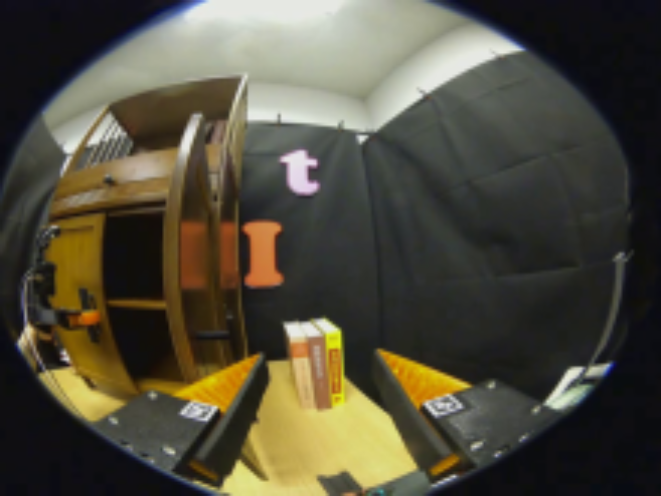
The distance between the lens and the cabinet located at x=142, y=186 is 0.344 meters.
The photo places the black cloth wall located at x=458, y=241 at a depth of 0.796 meters.
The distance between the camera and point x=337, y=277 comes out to 1.109 meters.
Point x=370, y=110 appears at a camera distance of 2.167 meters.
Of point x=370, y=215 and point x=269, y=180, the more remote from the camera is point x=370, y=215.
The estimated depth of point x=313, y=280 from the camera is 1.072 meters.
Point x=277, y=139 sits 1.130 meters from the camera.
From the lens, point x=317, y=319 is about 1.051 meters away.
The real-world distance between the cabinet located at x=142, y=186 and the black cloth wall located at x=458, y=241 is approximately 1.058 meters.
